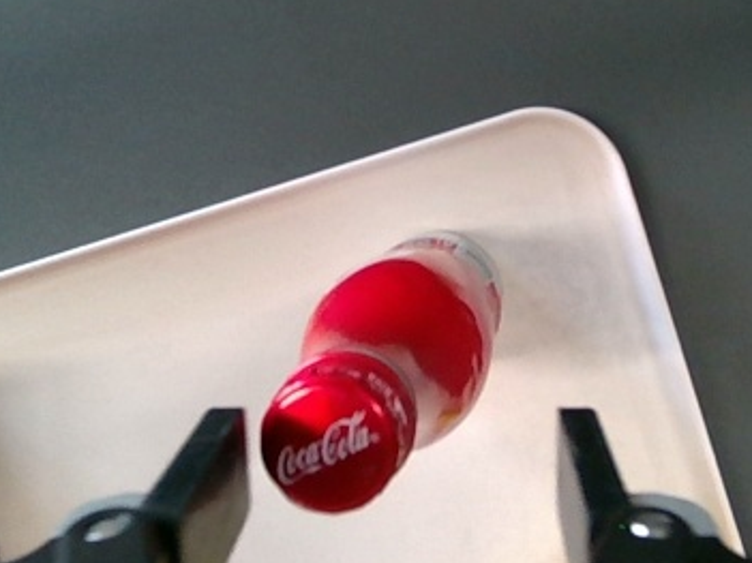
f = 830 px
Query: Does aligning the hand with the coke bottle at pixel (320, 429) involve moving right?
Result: No
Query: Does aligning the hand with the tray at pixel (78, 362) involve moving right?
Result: No
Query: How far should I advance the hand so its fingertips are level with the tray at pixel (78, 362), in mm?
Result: 182 millimeters
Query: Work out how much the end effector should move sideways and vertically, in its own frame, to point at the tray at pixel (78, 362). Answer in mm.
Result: Left by 143 millimeters, then down by 55 millimeters
